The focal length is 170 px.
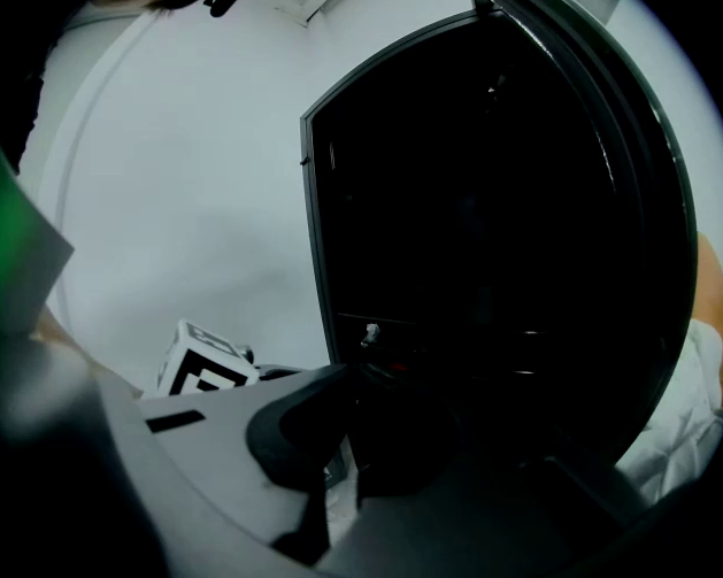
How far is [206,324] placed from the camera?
1.316ft

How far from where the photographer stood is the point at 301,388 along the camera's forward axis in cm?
7.1

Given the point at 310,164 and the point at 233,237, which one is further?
the point at 233,237

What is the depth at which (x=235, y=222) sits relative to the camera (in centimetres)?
44.6

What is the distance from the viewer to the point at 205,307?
1.310ft

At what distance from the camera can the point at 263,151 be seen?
473 millimetres

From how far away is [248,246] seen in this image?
1.590ft

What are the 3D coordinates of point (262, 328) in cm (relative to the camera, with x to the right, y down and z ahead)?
(-32.8, 13.3, 52.7)

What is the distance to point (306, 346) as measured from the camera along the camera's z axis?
0.645 metres

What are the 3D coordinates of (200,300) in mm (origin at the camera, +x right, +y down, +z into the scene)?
(-458, 38, 389)

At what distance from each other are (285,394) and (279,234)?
0.602m

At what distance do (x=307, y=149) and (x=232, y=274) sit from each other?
417mm

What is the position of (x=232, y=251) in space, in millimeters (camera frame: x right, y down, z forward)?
(-393, -113, 451)

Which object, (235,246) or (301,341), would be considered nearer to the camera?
(235,246)

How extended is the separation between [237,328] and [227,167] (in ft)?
1.703

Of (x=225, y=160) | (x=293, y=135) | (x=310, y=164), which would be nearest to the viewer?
(x=310, y=164)

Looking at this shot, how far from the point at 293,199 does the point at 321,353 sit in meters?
0.624

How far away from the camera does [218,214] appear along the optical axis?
0.407 m

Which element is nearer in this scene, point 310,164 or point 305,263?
point 310,164

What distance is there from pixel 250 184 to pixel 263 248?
0.228 m

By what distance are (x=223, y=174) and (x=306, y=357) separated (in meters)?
0.715

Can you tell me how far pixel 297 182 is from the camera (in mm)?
585

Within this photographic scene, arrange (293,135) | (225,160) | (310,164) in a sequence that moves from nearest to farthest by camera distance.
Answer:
(310,164), (225,160), (293,135)
